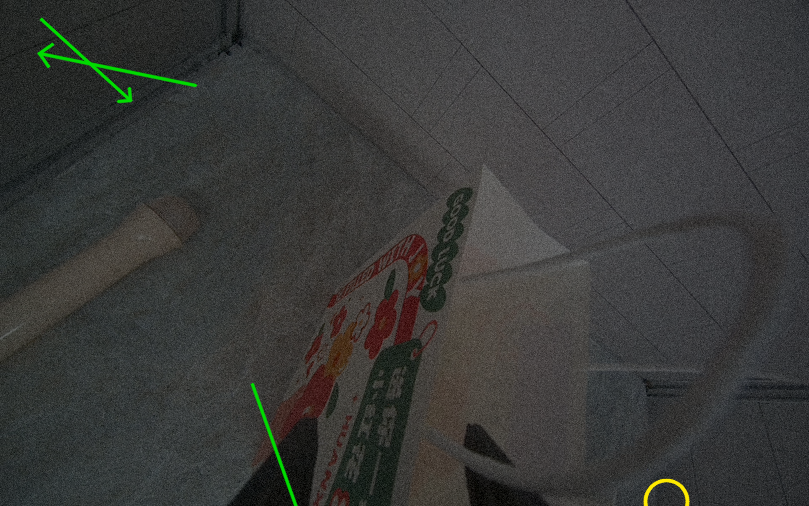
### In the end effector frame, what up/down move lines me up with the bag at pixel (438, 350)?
1.6 centimetres up

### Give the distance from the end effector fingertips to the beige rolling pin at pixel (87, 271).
around 30.8 centimetres

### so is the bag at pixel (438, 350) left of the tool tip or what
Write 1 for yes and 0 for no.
0

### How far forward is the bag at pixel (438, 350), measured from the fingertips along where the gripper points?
around 1.9 centimetres

